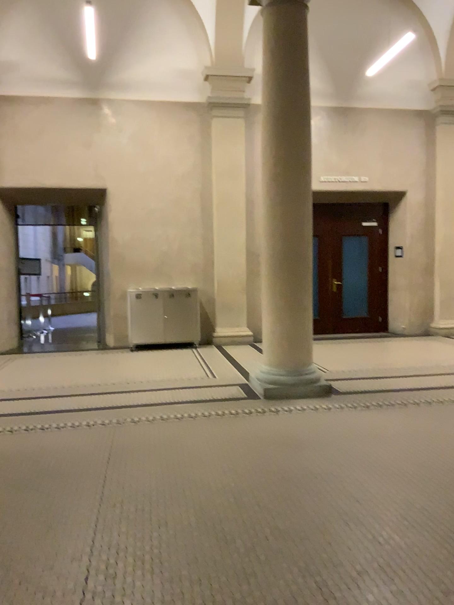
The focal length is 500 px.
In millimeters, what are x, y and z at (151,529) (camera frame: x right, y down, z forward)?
(-375, 1174, 2533)

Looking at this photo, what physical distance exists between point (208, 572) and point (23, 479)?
156cm

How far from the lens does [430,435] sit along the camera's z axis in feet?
12.9

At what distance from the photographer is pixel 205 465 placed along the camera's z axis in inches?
132

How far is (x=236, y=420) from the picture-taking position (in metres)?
4.37

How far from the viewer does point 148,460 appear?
3.44 metres

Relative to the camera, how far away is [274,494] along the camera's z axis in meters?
2.91

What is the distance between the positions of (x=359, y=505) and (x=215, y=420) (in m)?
1.82

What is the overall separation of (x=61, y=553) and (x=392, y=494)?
1817 mm

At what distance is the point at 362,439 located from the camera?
383cm

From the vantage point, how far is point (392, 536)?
8.03 feet

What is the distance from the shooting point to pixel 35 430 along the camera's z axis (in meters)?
4.20

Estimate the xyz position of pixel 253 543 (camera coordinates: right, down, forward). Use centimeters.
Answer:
(13, 118, 239)

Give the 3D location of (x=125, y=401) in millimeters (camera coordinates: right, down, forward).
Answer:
(-994, 1046, 4977)

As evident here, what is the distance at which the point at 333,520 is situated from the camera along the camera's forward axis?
260 cm
